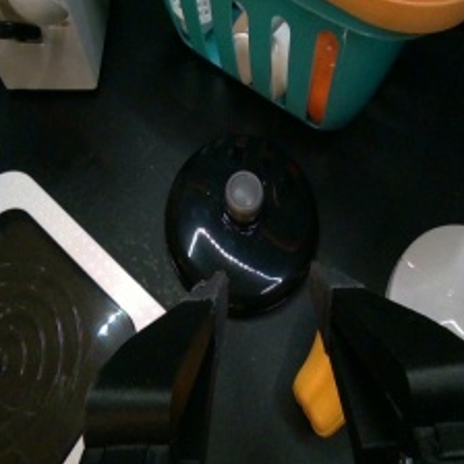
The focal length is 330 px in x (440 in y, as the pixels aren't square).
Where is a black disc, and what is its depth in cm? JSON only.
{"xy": [241, 208], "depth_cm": 22.3}
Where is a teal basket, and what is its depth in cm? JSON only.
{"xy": [206, 13], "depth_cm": 25.6}
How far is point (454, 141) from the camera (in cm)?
29.1
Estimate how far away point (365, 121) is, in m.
0.294
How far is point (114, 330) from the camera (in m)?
0.194
